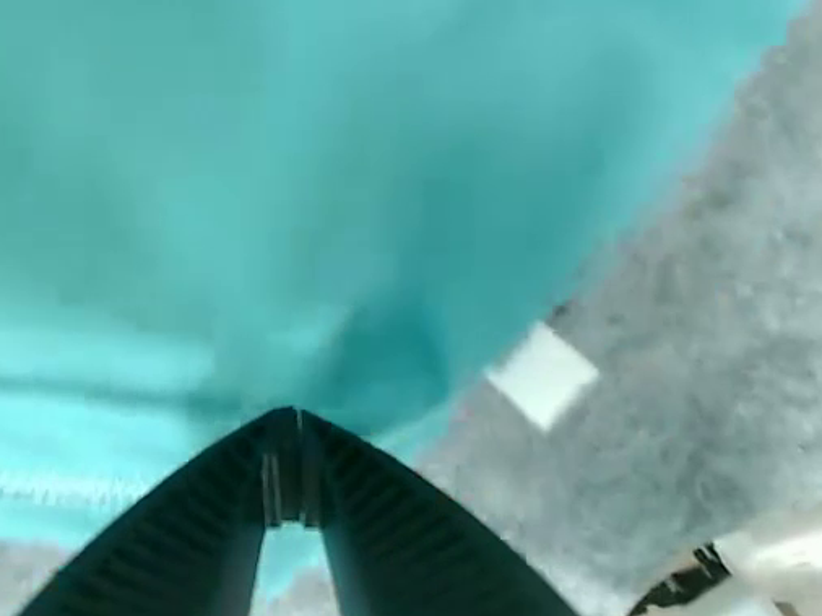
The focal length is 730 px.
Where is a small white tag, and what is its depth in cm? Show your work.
Location: (540, 374)
Endpoints: (514, 404), (571, 344)
Size in the image = √((571 − 514)² + (404 − 344)²) = 83 px
Real size ≈ 1.8 cm
Depth = focal length × real size ÷ size in the image = 730 × 1.8 ÷ 83 = 15.8 cm
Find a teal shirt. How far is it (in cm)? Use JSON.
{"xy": [233, 127], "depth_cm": 10.7}
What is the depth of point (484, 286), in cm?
13.7
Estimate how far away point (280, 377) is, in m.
0.132
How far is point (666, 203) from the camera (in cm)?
13.6
